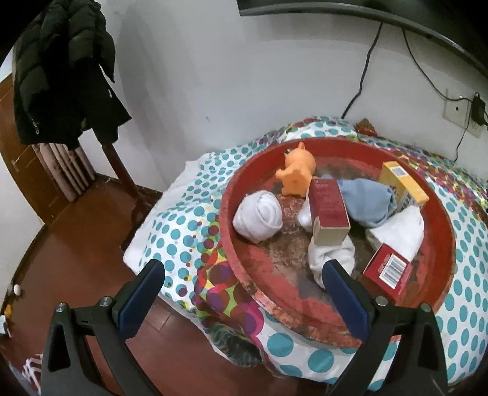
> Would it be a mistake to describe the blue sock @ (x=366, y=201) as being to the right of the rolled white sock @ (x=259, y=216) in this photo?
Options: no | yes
no
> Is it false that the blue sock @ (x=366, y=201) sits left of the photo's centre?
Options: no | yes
yes
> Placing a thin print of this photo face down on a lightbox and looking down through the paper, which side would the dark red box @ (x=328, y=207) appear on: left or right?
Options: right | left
left
